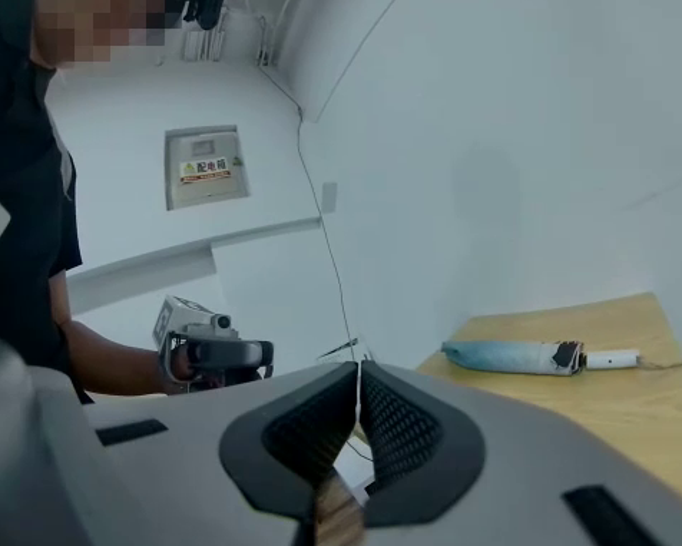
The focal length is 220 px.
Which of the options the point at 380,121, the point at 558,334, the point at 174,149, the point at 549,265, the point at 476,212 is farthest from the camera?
the point at 174,149

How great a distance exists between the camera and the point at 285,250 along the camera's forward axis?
1.228 m

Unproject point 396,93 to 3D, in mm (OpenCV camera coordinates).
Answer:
(220, -767, 735)

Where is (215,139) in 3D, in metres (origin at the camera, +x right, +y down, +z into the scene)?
(-0.819, -0.829, 1.155)

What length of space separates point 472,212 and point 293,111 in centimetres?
149.5

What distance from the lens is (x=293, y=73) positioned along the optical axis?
52.12 inches

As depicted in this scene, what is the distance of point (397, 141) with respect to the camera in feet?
2.676

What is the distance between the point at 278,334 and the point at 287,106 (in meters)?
1.592

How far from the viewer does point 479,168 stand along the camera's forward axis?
578mm

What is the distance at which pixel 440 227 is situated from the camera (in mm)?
773

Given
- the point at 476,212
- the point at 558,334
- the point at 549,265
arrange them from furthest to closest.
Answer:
1. the point at 476,212
2. the point at 549,265
3. the point at 558,334

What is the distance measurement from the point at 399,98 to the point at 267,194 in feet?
2.843

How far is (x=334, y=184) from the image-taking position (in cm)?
128.6

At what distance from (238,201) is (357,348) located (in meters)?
1.105

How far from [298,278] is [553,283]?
3.804 feet

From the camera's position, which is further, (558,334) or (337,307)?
(337,307)

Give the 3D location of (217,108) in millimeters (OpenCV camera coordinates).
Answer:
(-868, -1089, 1148)

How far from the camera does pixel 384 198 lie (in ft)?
3.216

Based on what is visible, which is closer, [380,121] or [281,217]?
[380,121]

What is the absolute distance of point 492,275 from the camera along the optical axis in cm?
64.9

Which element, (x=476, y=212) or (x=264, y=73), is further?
(x=264, y=73)

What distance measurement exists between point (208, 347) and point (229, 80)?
1947 mm

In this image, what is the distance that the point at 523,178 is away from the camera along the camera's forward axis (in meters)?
0.472
